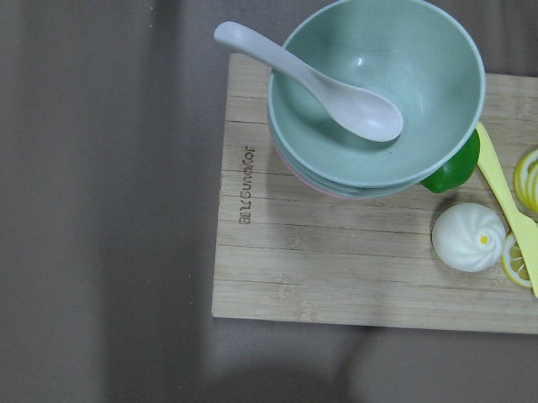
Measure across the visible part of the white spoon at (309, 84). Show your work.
Actual size ≈ 15.1 cm
Edges: (214, 35), (400, 131)
Apparent size = √((400 − 214)² + (131 − 35)²) = 209 px
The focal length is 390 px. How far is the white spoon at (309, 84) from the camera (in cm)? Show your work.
Depth = focal length × actual size / apparent size = 390 × 15.1 / 209 = 28.2 cm
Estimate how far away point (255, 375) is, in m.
0.357
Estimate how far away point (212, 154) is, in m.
0.363
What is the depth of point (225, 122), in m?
0.355
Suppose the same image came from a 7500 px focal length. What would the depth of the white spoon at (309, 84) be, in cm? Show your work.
Depth = focal length × actual size / apparent size = 7500 × 15.1 / 209 = 541.9 cm
